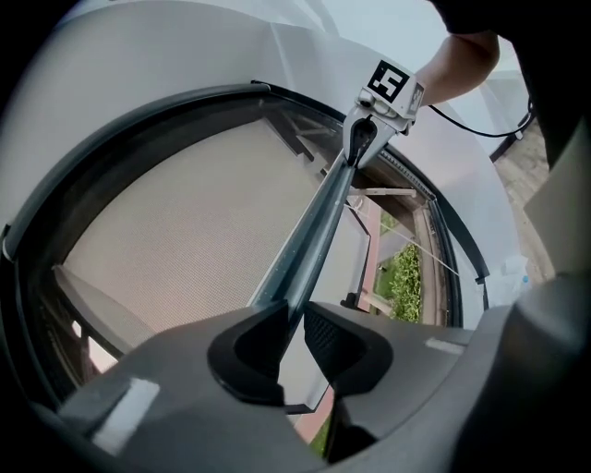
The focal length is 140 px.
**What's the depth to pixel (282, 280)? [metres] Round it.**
Close to 0.11 m.

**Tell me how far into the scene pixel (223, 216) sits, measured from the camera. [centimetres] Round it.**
32 cm or so.

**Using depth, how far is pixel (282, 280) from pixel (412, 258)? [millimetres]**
It comes to 5402 mm.

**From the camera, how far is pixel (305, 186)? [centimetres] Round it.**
Estimated at 52 cm.

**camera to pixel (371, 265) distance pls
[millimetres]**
About 4753 mm.

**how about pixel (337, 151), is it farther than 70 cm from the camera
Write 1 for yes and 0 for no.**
0

